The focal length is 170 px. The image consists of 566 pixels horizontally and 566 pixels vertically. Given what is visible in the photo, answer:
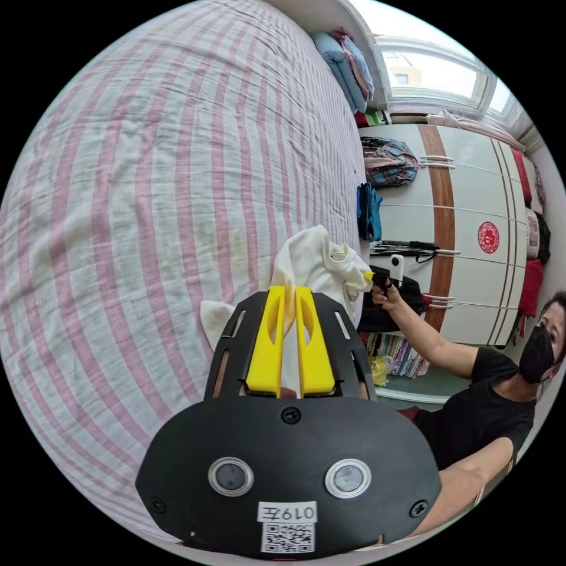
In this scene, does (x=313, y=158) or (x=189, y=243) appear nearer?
(x=189, y=243)

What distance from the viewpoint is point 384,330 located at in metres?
2.071

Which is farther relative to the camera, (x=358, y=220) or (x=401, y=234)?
(x=401, y=234)

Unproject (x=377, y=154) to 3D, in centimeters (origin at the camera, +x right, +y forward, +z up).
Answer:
(108.6, 141.9, 159.3)

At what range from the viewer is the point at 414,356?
7.138 ft

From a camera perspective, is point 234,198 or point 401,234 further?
point 401,234

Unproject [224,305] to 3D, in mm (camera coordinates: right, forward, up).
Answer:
(-78, 200, -22)

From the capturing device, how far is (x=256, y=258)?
9.68 inches

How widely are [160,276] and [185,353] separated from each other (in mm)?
93

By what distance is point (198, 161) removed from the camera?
0.149 meters

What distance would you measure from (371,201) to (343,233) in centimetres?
50.1

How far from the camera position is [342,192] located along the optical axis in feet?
2.007

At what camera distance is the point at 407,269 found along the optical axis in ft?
6.185

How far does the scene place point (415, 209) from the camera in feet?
5.292

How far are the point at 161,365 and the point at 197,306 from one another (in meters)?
0.081

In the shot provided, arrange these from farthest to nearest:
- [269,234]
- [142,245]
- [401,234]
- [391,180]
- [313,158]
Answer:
[401,234] → [391,180] → [313,158] → [269,234] → [142,245]

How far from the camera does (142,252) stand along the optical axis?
12.1 cm

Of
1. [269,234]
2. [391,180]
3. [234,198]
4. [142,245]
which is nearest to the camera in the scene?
[142,245]

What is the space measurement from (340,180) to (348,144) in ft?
1.488

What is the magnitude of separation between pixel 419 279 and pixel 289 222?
235.9 centimetres

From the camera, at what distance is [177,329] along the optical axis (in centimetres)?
15.9

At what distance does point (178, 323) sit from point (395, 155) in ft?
8.140

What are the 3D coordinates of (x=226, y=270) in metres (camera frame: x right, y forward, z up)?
(-0.078, 0.208, 0.023)
